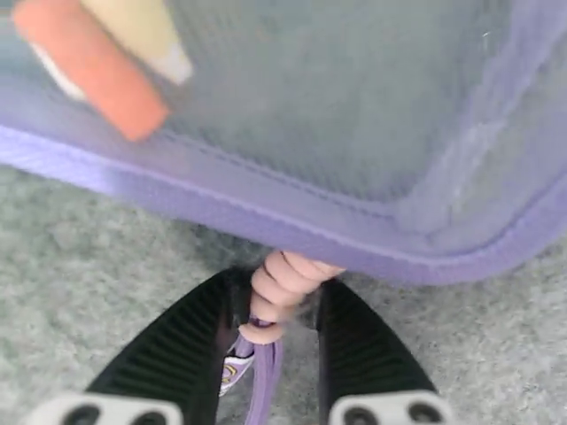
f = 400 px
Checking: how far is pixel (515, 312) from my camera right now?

Somewhere near 12.7 centimetres.

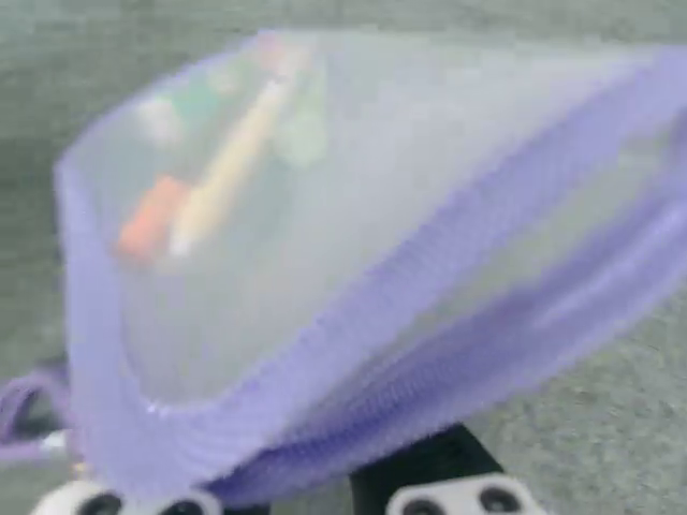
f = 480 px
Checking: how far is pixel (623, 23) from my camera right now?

Somewhere near 30.5 centimetres.

